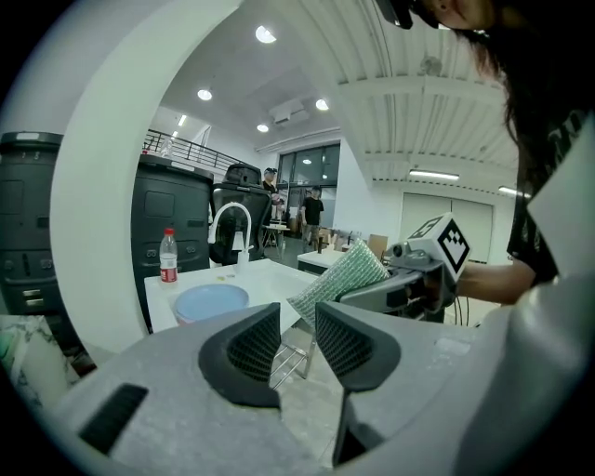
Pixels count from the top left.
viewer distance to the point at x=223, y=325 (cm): 6.7
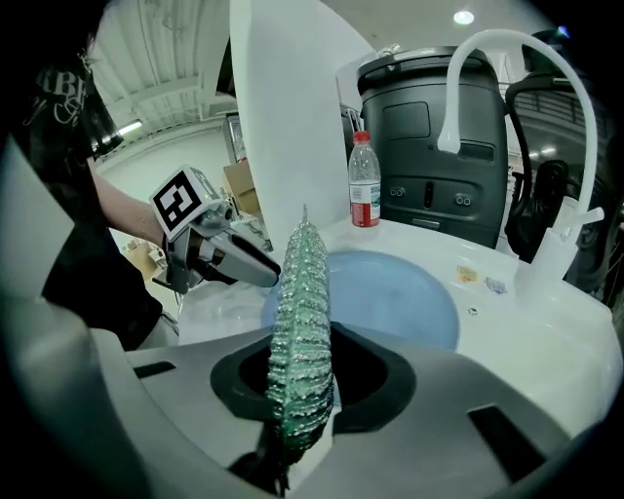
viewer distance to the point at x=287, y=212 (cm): 36.3
